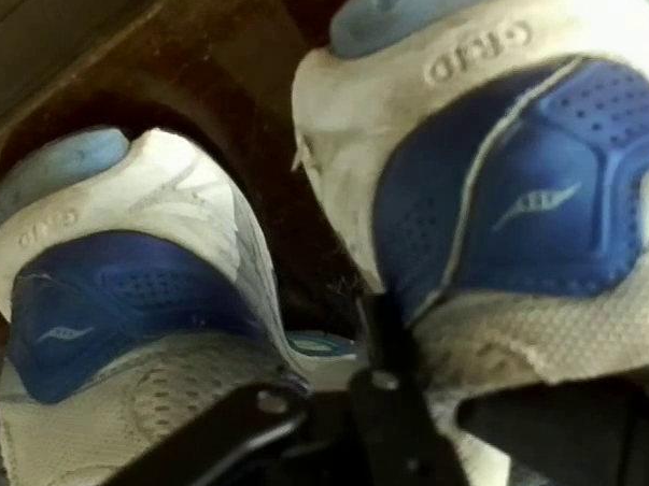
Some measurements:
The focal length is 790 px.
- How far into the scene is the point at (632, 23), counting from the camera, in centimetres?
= 14.7
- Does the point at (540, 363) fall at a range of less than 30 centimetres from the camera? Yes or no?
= Yes.
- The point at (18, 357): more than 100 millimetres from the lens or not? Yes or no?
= Yes.
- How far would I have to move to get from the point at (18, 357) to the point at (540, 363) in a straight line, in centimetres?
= 14.6
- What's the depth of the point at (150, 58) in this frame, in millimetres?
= 238
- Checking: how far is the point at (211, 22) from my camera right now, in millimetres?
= 233
